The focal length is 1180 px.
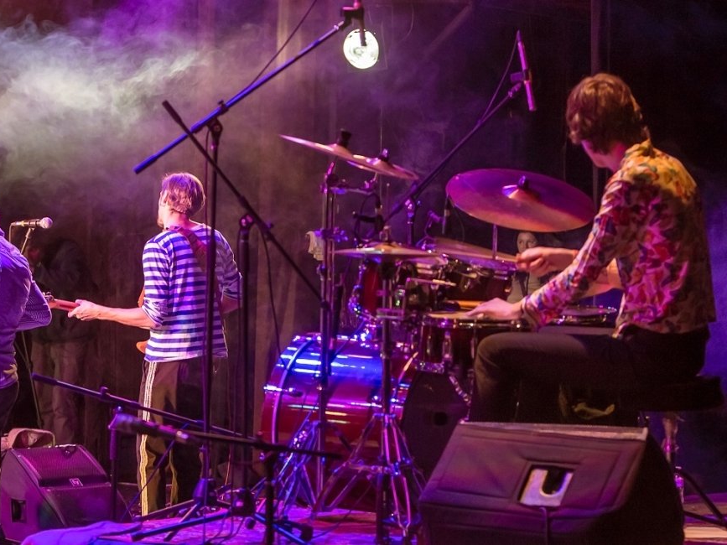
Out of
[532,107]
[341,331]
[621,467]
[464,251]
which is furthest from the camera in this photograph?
[341,331]

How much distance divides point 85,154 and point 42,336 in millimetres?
1440

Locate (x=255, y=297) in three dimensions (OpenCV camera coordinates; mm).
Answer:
(-810, 185, 8826)

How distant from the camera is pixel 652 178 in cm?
434

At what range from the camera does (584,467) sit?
160 inches

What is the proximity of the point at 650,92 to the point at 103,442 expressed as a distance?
16.3ft

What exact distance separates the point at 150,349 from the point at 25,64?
348 cm

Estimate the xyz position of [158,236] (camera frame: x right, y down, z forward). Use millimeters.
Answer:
(-1135, -198, 6546)

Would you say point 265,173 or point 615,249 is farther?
point 265,173

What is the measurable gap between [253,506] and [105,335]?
4.30 m

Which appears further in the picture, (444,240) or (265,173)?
(265,173)

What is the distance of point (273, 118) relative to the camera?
347 inches

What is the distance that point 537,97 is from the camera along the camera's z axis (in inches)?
372

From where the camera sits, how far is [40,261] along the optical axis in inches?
354

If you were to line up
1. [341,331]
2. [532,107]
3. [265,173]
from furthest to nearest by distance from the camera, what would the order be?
1. [265,173]
2. [341,331]
3. [532,107]

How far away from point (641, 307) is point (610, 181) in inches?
19.2

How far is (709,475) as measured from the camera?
8.76m

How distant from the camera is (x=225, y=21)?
29.4ft

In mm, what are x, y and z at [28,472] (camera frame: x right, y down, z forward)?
(-1819, 1087, 6427)

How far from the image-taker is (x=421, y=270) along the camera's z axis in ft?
18.5

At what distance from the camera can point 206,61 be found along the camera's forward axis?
9012 mm

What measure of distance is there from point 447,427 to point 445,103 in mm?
3568

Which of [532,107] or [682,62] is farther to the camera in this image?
[682,62]
